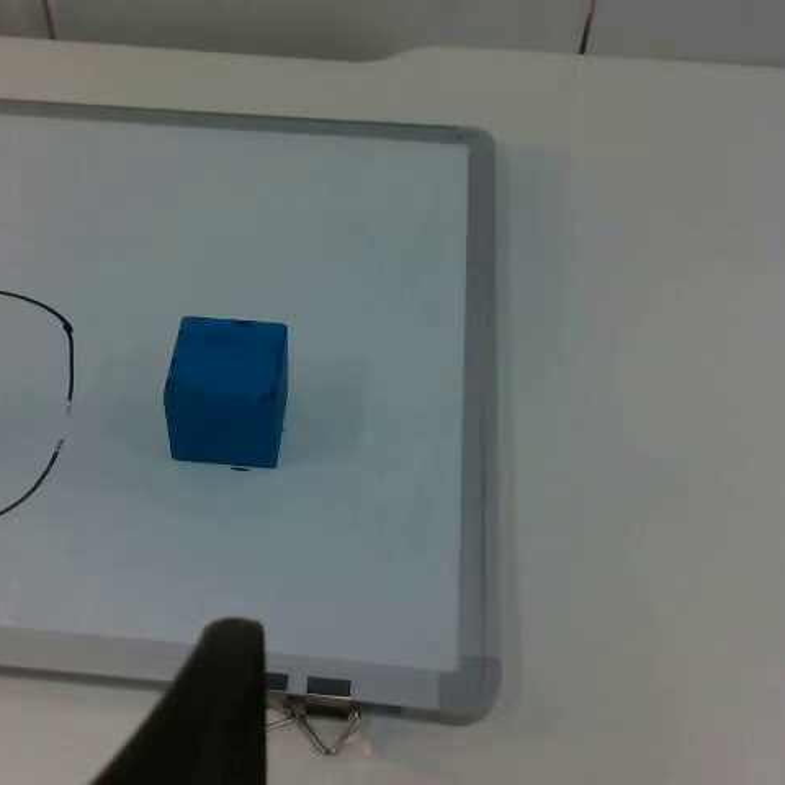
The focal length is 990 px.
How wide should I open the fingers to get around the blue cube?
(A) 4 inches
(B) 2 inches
B
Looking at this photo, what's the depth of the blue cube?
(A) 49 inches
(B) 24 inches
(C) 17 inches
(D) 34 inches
C
